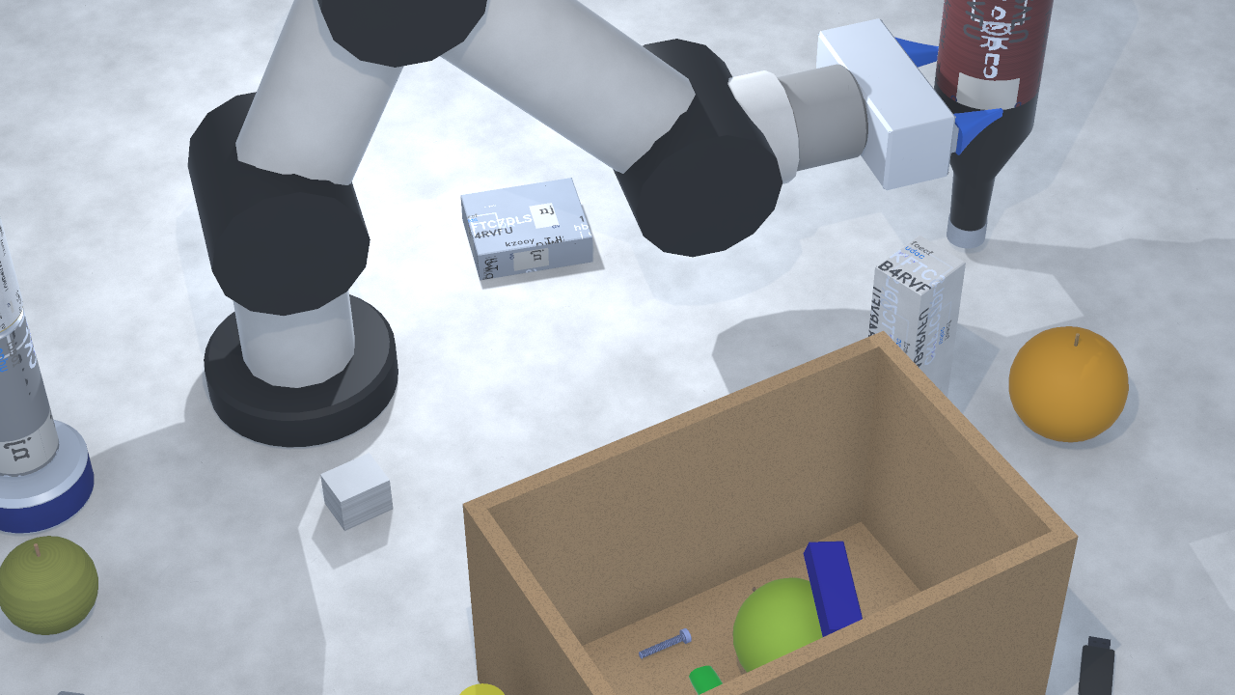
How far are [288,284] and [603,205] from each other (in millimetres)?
362

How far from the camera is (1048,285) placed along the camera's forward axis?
5.500 feet

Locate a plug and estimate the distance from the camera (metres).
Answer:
(1096,667), 1.403 metres

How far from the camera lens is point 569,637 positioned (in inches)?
47.95

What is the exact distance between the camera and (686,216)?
1.505m

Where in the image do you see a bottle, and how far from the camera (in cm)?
(989, 77), 154.8 cm

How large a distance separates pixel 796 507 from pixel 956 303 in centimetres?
17.1

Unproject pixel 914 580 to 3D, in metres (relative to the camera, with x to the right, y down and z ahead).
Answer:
(0.198, 0.156, 1.458)

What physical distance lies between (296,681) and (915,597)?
42.0 cm

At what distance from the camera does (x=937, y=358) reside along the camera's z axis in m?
1.465

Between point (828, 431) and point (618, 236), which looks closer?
point (828, 431)

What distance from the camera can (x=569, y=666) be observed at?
121.1 centimetres

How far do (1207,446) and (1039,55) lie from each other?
0.992 ft

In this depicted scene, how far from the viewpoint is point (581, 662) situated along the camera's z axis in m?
1.205

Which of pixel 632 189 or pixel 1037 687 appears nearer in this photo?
pixel 1037 687

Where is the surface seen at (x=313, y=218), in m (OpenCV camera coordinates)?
(-0.200, -0.084, 1.431)

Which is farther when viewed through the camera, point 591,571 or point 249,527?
point 249,527

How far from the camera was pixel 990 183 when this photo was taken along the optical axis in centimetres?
164.8

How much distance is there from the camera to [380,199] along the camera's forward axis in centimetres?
175.7
